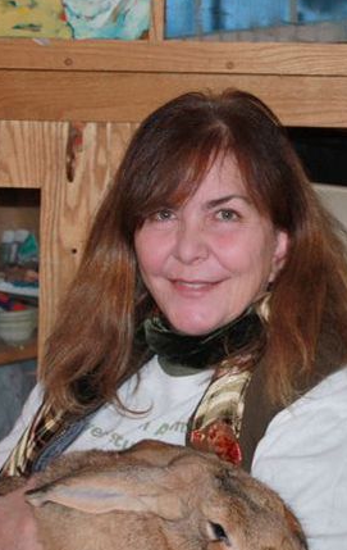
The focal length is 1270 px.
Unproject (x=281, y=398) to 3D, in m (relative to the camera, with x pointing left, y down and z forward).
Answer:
(-0.17, 0.20, 2.04)

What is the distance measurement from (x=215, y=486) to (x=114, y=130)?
3.74 feet

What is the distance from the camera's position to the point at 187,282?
7.46 feet

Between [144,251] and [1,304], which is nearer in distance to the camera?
[144,251]

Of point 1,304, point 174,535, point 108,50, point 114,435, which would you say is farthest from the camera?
point 1,304

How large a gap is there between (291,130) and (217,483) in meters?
1.71

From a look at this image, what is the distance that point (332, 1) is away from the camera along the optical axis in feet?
9.22

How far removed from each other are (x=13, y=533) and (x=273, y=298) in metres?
0.61

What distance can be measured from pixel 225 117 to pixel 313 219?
9.6 inches

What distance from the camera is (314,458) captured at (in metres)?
1.98

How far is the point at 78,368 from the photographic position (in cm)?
249

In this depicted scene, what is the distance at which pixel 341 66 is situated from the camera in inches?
105

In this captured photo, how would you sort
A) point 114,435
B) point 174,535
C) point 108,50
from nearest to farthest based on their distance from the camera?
point 174,535
point 114,435
point 108,50

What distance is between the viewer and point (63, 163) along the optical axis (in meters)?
2.91

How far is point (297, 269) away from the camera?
228 cm

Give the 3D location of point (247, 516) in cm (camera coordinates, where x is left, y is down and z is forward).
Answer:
(-11, 36, 190)

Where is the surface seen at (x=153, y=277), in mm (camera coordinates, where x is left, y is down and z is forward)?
(38, 5, 2351)

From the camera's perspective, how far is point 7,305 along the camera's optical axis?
13.1ft

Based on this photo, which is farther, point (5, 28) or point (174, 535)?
point (5, 28)

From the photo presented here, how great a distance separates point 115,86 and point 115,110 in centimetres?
5

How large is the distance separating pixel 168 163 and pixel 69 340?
47 cm

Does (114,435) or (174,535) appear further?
(114,435)

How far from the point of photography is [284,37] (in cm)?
281
